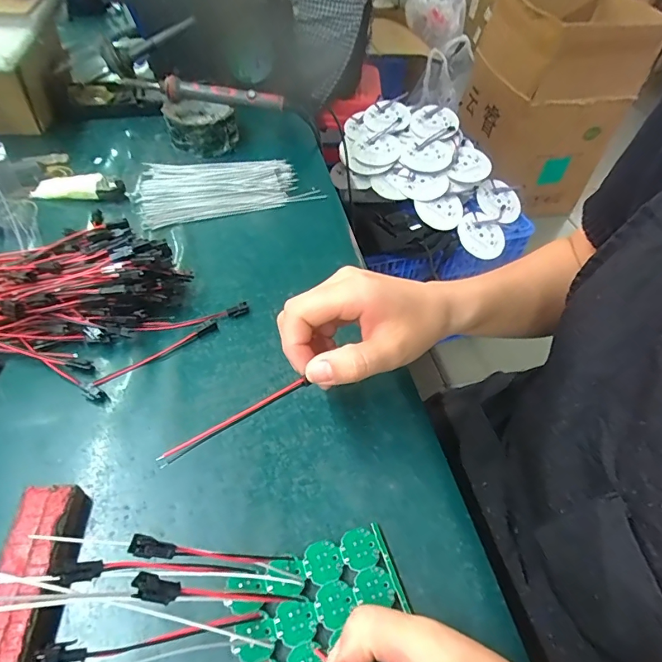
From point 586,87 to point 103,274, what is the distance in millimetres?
1551

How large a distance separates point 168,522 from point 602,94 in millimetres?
1684

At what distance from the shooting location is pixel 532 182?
157.2 cm

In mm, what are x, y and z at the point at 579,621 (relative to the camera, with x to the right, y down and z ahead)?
(179, 209, 317)

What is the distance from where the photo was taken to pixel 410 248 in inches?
37.16

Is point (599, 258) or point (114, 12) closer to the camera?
point (599, 258)

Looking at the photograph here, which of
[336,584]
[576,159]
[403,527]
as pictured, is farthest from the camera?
[576,159]

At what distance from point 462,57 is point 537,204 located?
2.543 feet

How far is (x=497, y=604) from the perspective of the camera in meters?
0.248

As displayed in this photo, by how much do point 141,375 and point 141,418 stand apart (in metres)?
0.037

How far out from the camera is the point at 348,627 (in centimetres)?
20.3

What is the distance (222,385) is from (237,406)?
21 mm

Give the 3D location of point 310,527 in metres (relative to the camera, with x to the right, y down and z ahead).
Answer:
(-0.013, 0.121, 0.270)

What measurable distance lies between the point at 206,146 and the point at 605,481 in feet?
1.673

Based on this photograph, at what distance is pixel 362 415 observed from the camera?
1.050ft

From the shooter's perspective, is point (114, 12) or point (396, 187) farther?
point (396, 187)

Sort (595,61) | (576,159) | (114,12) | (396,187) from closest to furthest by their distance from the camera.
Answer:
(114,12), (396,187), (595,61), (576,159)

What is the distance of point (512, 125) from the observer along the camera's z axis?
1.441m

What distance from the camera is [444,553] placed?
263 mm

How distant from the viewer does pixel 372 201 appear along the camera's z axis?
3.285 ft

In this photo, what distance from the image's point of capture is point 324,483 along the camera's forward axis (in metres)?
0.287

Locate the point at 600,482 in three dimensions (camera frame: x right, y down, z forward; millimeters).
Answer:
(158, 89, 258)

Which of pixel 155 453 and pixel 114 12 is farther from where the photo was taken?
pixel 114 12
